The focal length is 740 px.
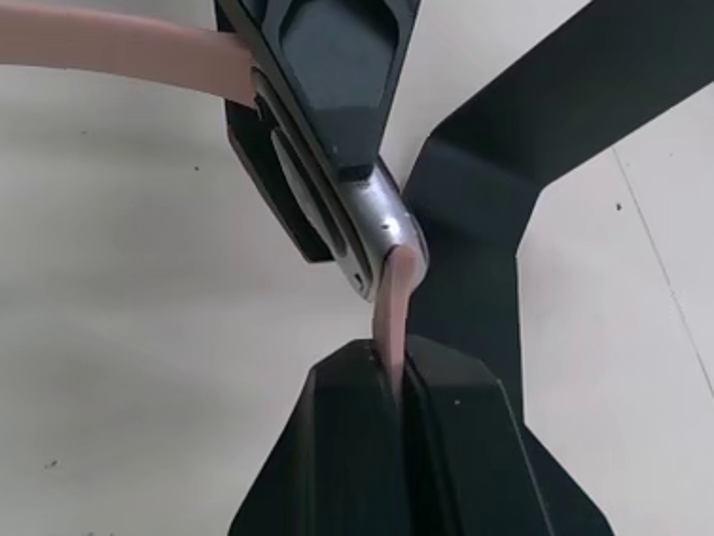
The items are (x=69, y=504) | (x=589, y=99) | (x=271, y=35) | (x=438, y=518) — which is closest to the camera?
(x=438, y=518)

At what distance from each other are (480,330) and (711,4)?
0.120 m

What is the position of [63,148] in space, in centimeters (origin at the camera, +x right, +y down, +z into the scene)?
(-8.3, -3.4, 20.7)

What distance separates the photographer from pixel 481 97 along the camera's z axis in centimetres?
23.7

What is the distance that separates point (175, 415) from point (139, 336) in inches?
0.93

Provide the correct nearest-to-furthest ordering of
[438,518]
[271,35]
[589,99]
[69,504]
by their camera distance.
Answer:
[438,518] < [271,35] < [69,504] < [589,99]

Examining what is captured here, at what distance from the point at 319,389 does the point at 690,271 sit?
31.4cm

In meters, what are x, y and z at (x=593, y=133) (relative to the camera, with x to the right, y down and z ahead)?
(0.074, -0.042, 0.240)

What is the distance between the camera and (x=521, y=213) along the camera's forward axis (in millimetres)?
275

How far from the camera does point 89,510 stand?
0.578 ft

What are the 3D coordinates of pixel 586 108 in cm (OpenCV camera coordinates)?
(6.9, -4.8, 23.0)

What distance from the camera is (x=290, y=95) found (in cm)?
9.4

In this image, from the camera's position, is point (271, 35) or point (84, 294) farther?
point (84, 294)

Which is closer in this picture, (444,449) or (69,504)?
(444,449)

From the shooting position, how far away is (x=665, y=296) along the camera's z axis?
331mm

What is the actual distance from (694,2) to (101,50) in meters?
0.150

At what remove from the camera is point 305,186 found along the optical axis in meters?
0.104

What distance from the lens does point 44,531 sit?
0.555 feet

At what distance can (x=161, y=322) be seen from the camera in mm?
203

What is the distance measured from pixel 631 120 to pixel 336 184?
16.5 cm

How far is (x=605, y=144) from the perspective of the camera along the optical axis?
0.801ft

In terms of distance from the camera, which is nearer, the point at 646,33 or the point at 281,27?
the point at 281,27

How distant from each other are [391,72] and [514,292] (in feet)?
0.597
